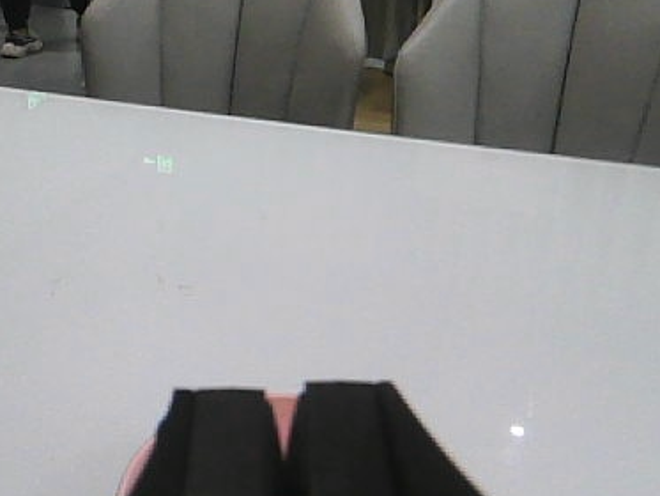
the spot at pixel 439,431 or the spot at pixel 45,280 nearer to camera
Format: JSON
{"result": "spot at pixel 439,431"}
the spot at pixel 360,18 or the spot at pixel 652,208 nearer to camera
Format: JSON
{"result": "spot at pixel 652,208"}
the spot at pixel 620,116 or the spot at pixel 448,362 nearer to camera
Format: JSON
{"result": "spot at pixel 448,362"}
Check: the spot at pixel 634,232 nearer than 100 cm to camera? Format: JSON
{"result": true}
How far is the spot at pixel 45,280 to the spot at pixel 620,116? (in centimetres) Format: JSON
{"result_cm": 91.5}
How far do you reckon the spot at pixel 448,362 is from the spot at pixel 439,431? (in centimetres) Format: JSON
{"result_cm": 7.1}
